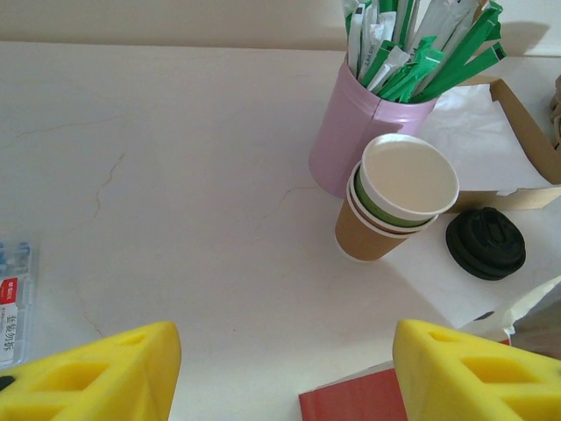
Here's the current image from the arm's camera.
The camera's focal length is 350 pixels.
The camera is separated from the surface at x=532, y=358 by 6.8 cm.
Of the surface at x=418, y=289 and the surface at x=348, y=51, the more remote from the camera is the surface at x=418, y=289.
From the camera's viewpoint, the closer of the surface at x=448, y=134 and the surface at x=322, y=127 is the surface at x=322, y=127.
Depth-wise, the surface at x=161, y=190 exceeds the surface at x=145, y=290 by 6.4 cm.
